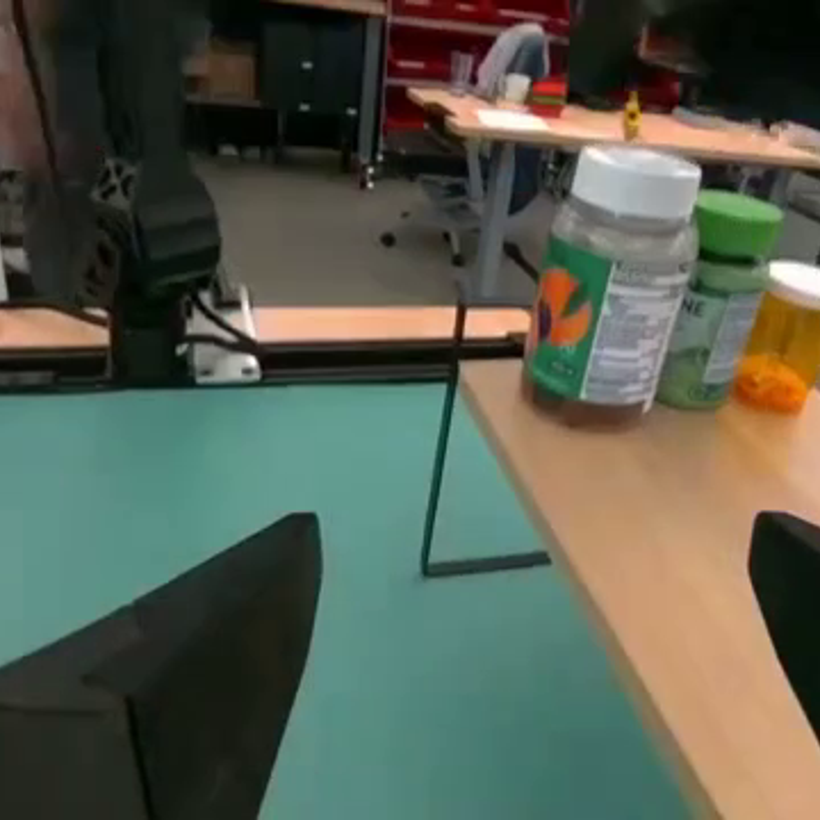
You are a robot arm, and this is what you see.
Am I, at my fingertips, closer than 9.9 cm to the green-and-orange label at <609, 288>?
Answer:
no
